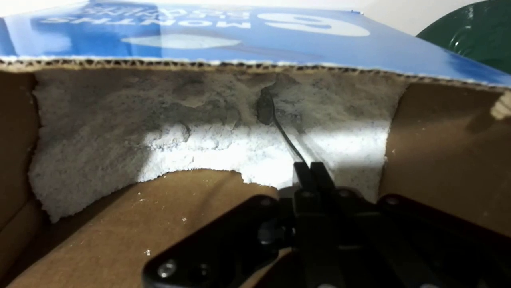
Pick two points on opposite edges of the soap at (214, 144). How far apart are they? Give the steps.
Real size ≈ 28.6 cm
Edges: (37, 146), (385, 143)
Size in the image = √((385 - 37)² + (146 - 143)²) = 348 px
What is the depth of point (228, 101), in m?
0.281
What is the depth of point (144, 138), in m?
0.295
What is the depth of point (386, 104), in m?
0.236
